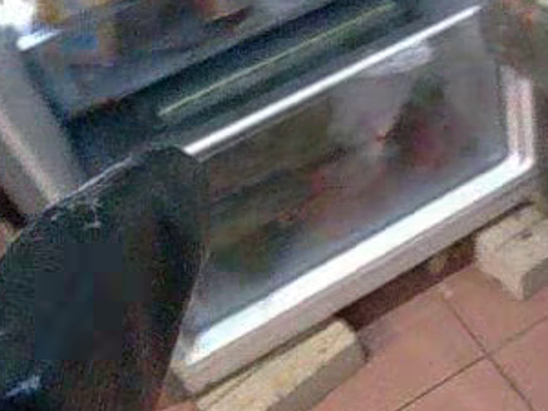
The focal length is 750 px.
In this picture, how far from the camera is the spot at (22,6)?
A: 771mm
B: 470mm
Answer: A
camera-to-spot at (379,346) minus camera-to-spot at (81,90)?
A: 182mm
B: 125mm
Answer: A
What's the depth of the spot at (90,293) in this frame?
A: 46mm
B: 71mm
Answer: B
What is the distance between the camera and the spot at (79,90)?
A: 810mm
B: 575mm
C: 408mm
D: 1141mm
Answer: A
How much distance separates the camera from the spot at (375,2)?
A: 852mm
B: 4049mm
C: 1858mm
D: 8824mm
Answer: A
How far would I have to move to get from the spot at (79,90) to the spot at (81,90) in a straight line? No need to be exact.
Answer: 2mm
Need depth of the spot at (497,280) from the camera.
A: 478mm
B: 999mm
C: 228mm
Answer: B
